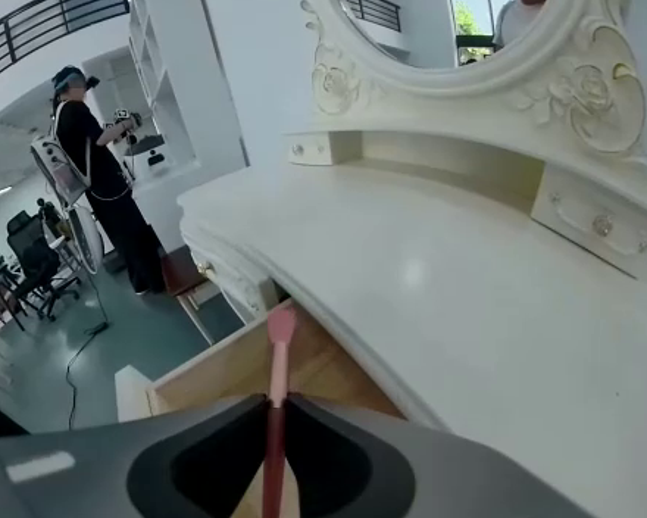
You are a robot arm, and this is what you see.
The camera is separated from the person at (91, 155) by 32 inches.
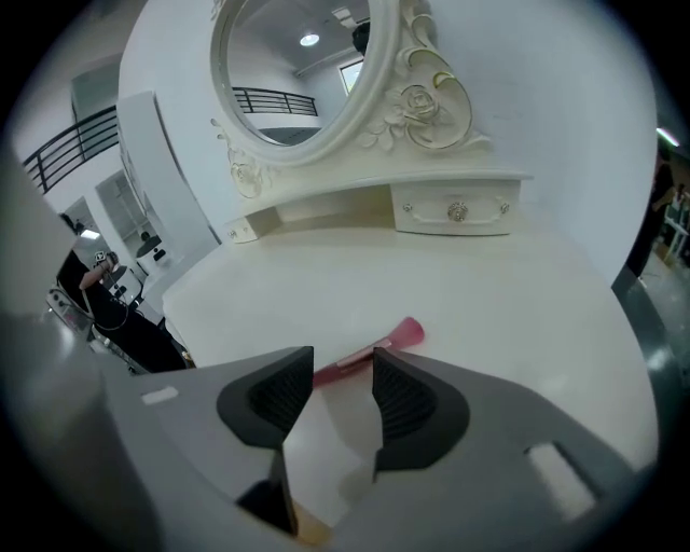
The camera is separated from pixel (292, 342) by 6 inches.
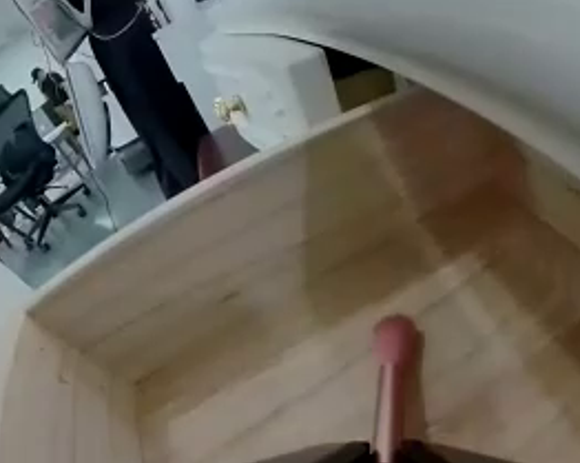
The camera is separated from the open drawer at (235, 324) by 8 inches.
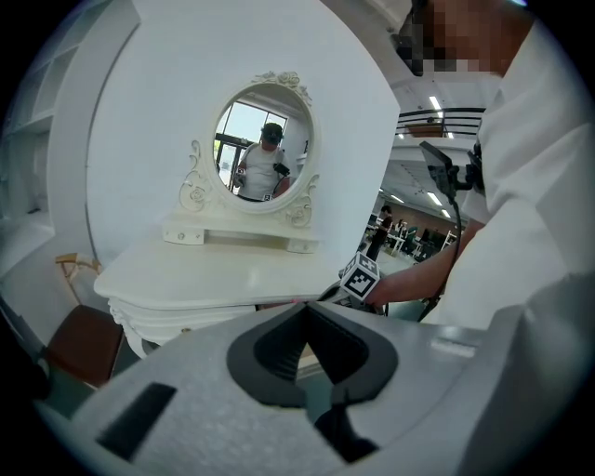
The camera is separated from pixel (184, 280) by 13 inches.
